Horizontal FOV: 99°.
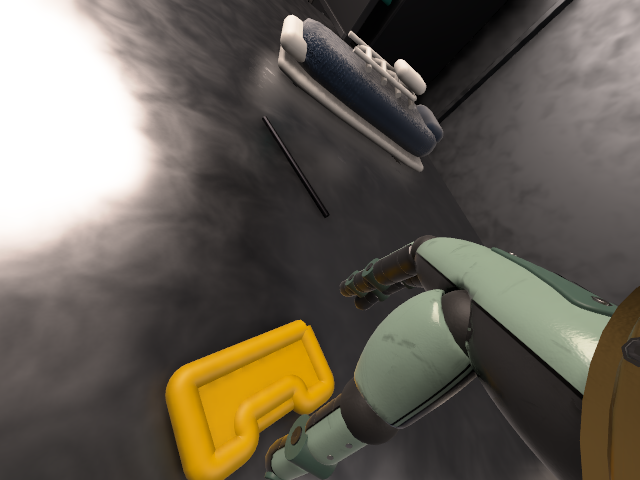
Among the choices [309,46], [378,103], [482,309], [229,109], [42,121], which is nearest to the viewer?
[482,309]

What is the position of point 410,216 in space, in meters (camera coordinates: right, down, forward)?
(0.162, -0.042, 0.492)

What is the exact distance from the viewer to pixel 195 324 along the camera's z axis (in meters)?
0.180

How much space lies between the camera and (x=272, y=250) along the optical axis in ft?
0.835

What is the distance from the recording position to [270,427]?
6.85 inches

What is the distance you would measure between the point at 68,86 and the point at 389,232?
1.235 ft

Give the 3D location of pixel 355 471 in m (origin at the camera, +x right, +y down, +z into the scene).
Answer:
(0.025, 0.160, 0.191)

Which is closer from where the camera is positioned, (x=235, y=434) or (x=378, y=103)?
(x=235, y=434)

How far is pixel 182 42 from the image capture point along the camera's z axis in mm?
353

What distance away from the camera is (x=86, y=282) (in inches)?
6.20

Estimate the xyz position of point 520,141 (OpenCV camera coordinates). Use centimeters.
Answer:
(67.9, -33.4, 93.2)

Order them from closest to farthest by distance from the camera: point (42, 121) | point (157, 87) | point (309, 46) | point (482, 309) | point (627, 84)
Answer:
point (482, 309) < point (42, 121) < point (157, 87) < point (309, 46) < point (627, 84)

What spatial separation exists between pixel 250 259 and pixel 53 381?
0.134m

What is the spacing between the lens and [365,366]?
7.9cm

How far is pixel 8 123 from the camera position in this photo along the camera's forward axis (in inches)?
7.01

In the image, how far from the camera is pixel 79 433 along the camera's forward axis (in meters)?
0.126

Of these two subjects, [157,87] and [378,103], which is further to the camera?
[378,103]

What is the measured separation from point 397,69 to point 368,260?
0.431m

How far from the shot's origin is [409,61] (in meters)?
1.109

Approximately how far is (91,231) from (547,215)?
1.083 meters

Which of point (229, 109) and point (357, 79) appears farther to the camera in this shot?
point (357, 79)

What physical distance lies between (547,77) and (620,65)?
167 mm

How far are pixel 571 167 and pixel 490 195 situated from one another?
0.222 metres
